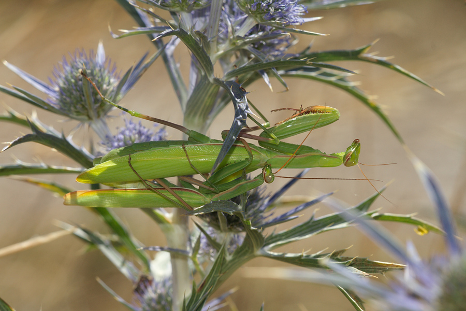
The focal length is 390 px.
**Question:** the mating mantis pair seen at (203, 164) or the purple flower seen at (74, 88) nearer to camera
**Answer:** mating mantis pair

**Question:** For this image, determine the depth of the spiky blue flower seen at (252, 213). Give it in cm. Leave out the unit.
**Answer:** 10.5

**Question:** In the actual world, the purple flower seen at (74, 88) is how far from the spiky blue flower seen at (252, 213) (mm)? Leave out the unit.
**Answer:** 59

